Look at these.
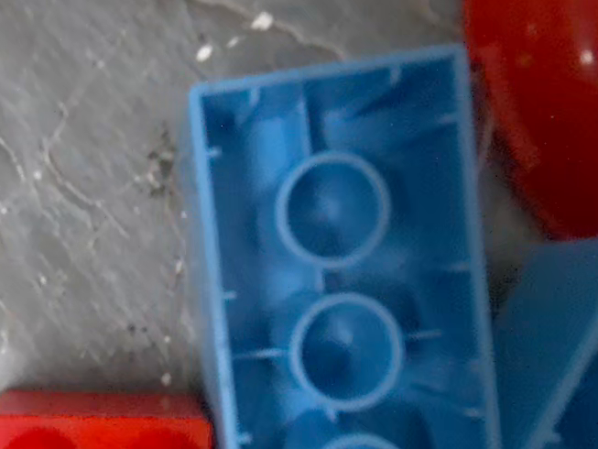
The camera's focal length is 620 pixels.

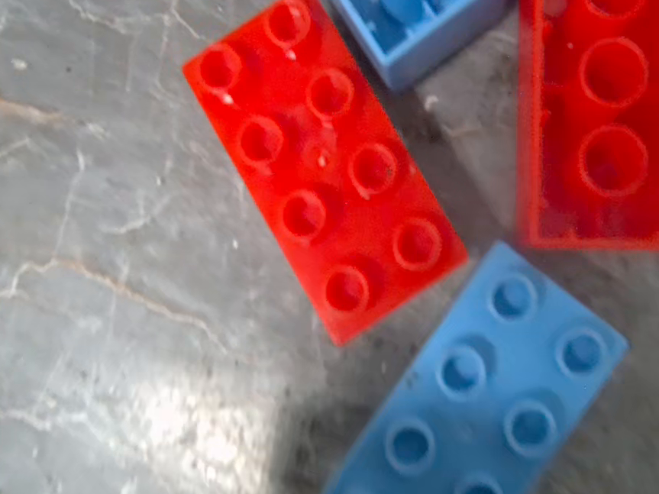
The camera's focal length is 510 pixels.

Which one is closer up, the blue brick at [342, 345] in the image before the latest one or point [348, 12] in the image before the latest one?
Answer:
the blue brick at [342, 345] in the image before the latest one
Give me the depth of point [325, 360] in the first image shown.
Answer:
3.2 inches
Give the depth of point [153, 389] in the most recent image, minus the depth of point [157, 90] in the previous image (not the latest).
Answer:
1.3 inches
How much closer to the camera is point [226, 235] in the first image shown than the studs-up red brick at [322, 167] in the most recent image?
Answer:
0.9 inches
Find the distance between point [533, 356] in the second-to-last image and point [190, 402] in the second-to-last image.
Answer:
1.7 inches
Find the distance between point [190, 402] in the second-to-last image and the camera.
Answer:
3.4 inches
